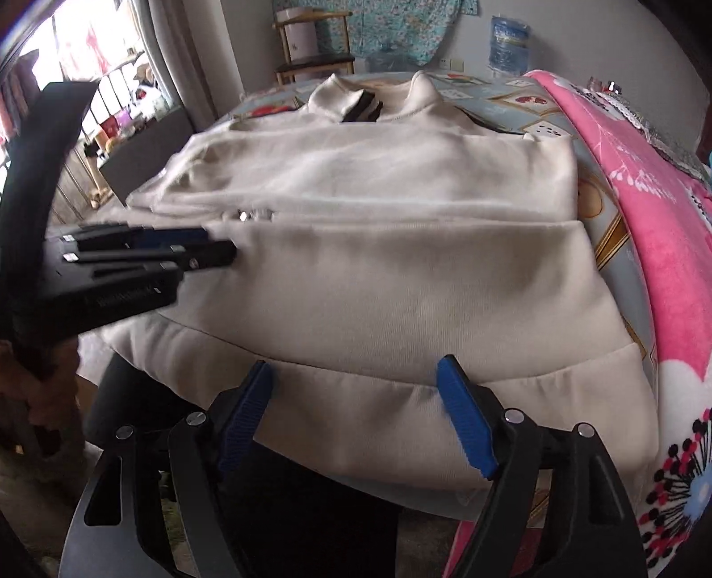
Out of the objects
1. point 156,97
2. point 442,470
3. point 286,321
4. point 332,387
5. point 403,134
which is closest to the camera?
point 442,470

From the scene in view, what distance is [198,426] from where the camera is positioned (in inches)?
2.52

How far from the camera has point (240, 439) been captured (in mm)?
72

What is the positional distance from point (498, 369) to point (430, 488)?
0.064 m

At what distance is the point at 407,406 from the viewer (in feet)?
0.350

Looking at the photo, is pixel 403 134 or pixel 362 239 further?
pixel 403 134

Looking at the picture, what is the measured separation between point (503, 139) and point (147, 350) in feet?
1.106

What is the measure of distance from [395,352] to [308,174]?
167mm

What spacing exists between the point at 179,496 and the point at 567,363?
0.522ft

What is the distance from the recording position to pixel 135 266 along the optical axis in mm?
88

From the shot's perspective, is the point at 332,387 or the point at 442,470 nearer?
the point at 442,470

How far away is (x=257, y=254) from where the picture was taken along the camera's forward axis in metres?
0.162

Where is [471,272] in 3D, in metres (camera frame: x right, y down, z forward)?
(0.061, -0.009, 0.135)

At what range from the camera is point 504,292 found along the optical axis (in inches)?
5.17

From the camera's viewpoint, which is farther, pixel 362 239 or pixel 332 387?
pixel 362 239

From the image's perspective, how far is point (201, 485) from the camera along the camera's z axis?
45 mm

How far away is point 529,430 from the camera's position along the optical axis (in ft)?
0.201

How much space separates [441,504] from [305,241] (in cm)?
16.1

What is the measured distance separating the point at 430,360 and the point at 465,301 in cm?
3.7

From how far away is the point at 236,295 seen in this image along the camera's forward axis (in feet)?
0.485

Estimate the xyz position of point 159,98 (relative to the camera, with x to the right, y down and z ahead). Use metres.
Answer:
(-1.050, -1.040, 0.916)

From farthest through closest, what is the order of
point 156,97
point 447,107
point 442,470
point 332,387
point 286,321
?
point 156,97 > point 447,107 > point 286,321 > point 332,387 > point 442,470

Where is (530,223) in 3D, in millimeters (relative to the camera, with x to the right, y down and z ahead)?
(104, -39, 136)
